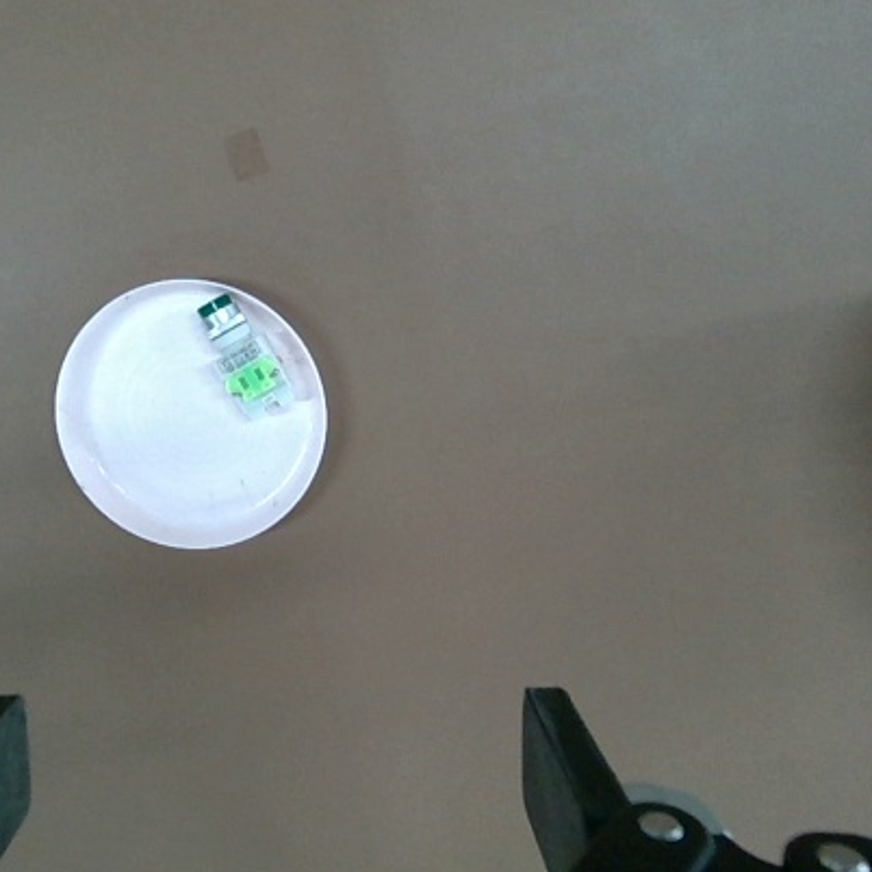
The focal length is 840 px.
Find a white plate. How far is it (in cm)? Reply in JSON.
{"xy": [165, 456], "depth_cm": 58.4}
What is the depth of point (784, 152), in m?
0.526
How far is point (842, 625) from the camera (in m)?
0.572
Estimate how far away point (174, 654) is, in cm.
61.1
